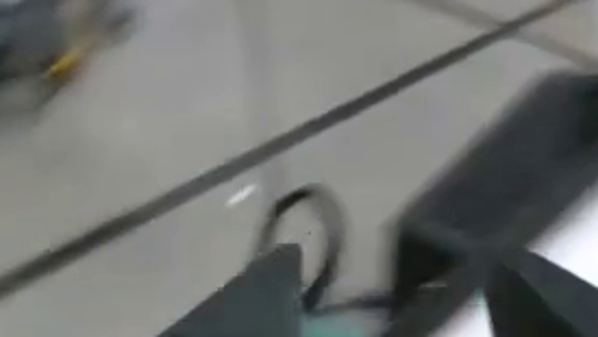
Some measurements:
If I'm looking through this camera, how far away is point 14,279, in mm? 1710
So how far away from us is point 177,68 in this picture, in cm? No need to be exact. 258
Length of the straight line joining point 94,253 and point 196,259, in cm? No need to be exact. 25
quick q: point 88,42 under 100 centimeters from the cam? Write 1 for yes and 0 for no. 0
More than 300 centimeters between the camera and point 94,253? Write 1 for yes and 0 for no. 0
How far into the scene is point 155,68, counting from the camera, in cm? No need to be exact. 258
